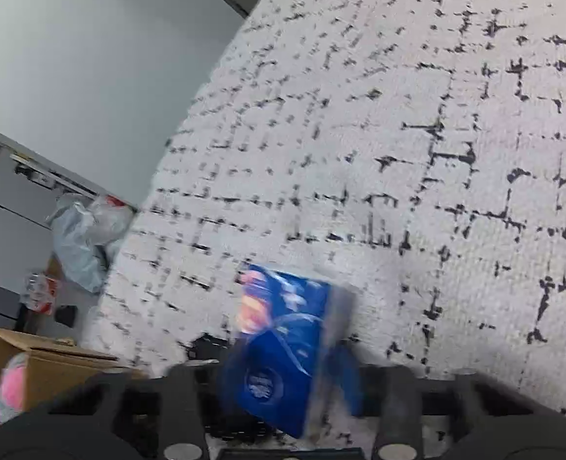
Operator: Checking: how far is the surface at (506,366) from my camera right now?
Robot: 3.9 in
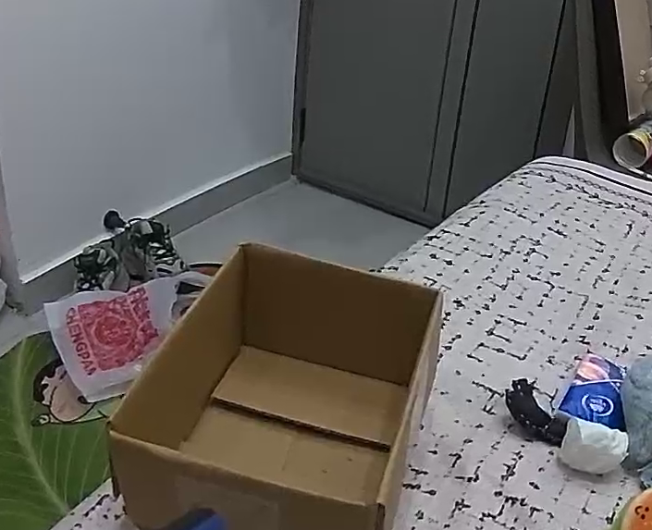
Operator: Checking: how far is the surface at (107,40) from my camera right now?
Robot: 53.8 in
